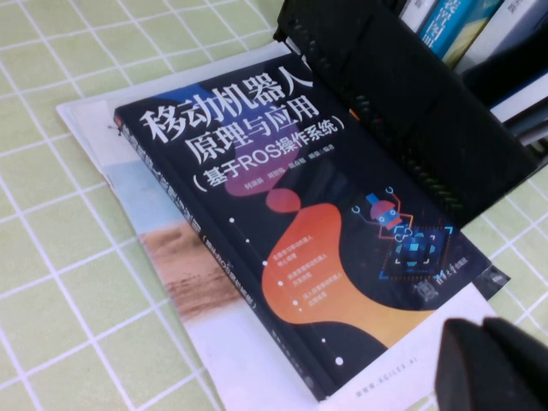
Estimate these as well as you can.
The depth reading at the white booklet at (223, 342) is 318 mm.
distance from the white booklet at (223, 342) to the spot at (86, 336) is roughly 80 mm
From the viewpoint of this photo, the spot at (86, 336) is 304 mm away.
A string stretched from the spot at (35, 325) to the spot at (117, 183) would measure 108 mm.
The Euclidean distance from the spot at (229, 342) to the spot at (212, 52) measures 263 mm.
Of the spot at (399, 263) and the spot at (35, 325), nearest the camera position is the spot at (35, 325).
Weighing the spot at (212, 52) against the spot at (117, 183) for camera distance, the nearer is the spot at (117, 183).
